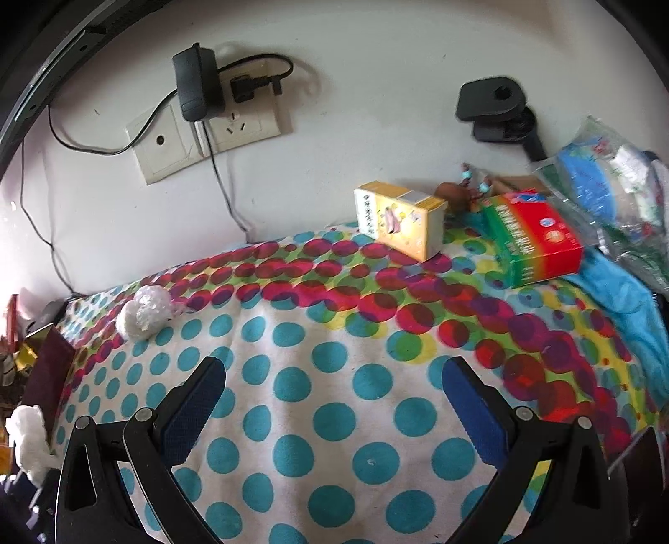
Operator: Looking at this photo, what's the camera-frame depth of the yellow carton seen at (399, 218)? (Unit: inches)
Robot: Somewhere near 8.4 in.
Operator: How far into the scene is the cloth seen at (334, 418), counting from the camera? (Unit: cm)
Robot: That's 13.3 cm.
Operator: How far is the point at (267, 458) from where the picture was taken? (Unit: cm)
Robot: It's roughly 11.6 cm from the lens.
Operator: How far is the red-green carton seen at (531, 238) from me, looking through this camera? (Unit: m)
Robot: Roughly 0.163 m.
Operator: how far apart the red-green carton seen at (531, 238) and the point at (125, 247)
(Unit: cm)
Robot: Close to 47.0 cm.
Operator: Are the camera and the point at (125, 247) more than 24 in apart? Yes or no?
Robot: No.
